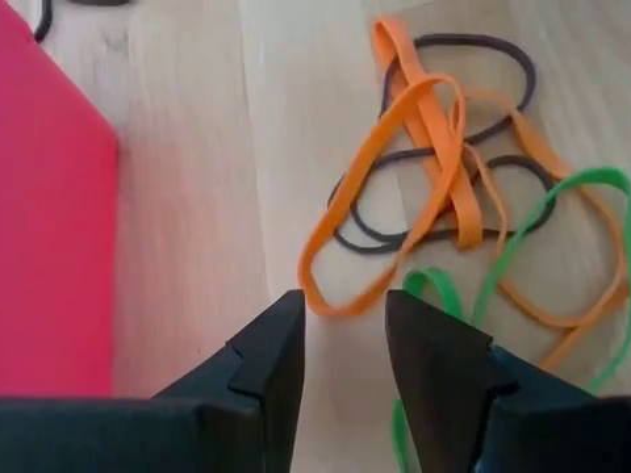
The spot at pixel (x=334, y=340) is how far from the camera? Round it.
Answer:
13 cm
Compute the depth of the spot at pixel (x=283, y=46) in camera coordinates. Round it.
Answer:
16 cm
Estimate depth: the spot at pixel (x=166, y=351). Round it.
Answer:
14 cm
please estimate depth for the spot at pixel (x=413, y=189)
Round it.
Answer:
13 cm
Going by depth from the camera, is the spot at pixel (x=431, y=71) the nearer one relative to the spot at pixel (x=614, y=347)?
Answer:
nope
